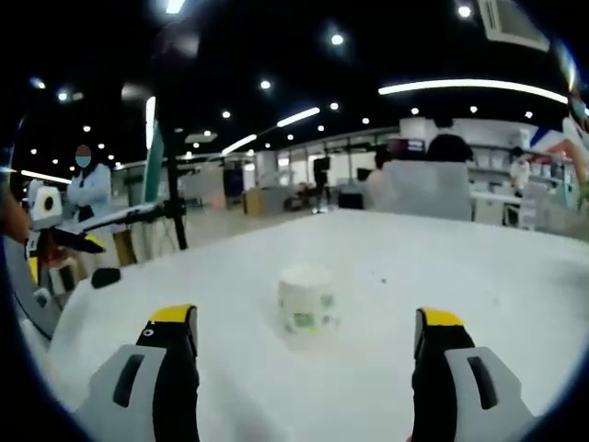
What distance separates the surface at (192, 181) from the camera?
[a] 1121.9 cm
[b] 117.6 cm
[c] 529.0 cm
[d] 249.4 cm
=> [c]
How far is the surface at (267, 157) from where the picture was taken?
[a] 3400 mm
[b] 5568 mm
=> [b]
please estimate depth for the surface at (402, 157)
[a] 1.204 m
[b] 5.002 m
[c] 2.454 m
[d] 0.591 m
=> [c]
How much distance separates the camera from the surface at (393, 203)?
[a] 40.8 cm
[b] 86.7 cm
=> [b]
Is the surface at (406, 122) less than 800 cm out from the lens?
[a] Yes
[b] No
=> [a]
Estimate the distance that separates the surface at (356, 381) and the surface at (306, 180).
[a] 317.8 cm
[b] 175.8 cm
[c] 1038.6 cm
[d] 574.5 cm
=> [d]
